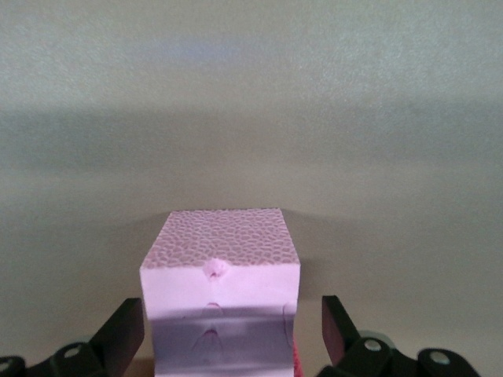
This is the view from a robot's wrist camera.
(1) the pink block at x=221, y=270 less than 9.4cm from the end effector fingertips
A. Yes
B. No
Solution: A.
